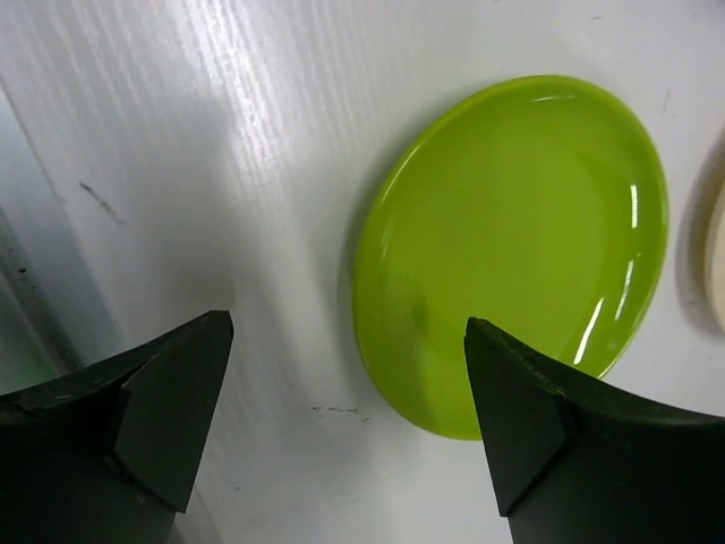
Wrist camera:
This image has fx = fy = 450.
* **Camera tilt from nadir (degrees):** 26°
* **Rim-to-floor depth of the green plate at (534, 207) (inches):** 0.5 inches
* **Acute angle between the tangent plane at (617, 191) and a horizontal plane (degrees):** 19°
